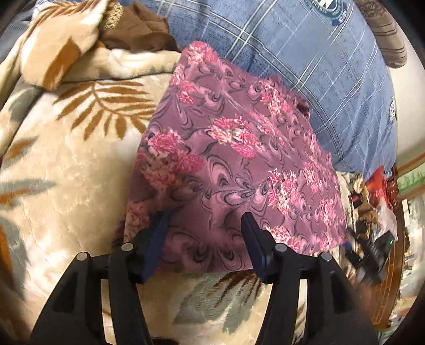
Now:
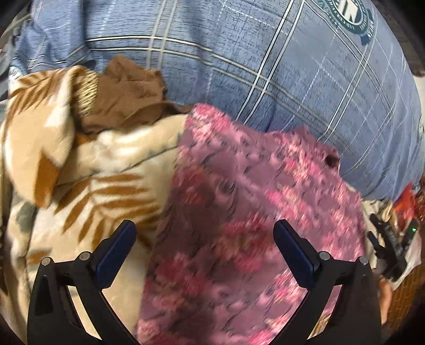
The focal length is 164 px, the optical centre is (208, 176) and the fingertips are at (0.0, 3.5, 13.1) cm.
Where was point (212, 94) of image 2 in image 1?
[205, 39]
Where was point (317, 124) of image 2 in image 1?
[289, 76]
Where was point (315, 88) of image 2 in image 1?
[287, 48]
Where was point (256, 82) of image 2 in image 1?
[240, 36]
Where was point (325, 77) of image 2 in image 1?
[297, 41]
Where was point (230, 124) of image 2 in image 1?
[217, 58]
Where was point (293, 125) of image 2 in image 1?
[267, 74]
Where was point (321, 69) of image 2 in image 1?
[293, 35]
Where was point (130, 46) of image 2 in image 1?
out of view
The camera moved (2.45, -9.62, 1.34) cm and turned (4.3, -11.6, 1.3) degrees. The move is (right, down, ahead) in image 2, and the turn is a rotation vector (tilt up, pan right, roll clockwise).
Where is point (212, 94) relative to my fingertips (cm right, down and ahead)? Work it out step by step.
Same point in image 1: (205, 39)
Lens distortion: too large to triangulate
Depth by eye ≈ 19.4 cm
Right of the camera ≈ 0.5 cm
Down from the camera ≈ -10.6 cm
From the fingertips = (right, down, depth) - fingertips = (0.5, -10.6, 19.4) - (0.0, 3.5, 13.1) = (0.5, -14.1, 6.3) cm
Would the fingertips close on that exact spot? no
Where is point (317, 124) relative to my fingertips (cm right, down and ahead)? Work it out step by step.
Same point in image 1: (289, 76)
Lens distortion: too large to triangulate
Depth by eye ≈ 21.4 cm
Right of the camera ≈ 17.7 cm
Down from the camera ≈ -8.4 cm
From the fingertips = (right, down, depth) - fingertips = (17.7, -8.4, 21.4) - (0.0, 3.5, 13.1) = (17.7, -11.9, 8.3) cm
Would the fingertips close on that exact spot? no
